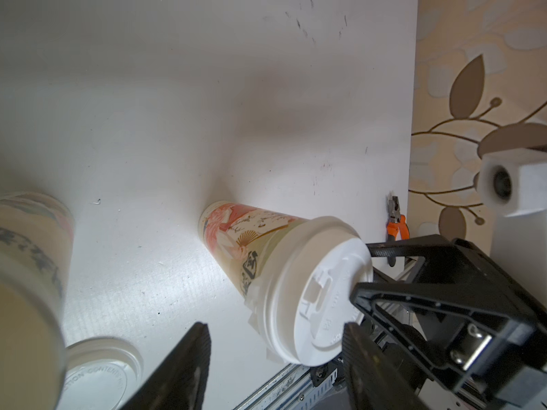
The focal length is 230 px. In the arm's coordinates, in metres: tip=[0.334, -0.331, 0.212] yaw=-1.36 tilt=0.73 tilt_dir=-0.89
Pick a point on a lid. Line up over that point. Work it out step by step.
Lid: pixel (105, 368)
Spot straight below the gripper: (165, 231)
Offset right in the picture ≈ -0.064 m
Offset up in the picture ≈ -0.112 m
Picture right, in the arm's axes = (cos(yaw), sin(yaw)) = (cos(-1.36), sin(-1.36)) = (0.209, -0.978)
Picture up, in the arm's axes = (-sin(yaw), cos(yaw)) = (0.978, 0.209)
Move = offset right · picture right + offset up · picture up = -0.064 · (0.209, -0.978) + (-0.112) · (0.978, 0.209) = (-0.123, 0.039) m
Target = tip + move = (0.334, -0.331) + (-0.123, 0.039) = (0.211, -0.292) m
Length of the move = √((-0.123)² + 0.039²) = 0.129 m
Lined up already (within 0.02 m)? 0.129 ≥ 0.02, so no
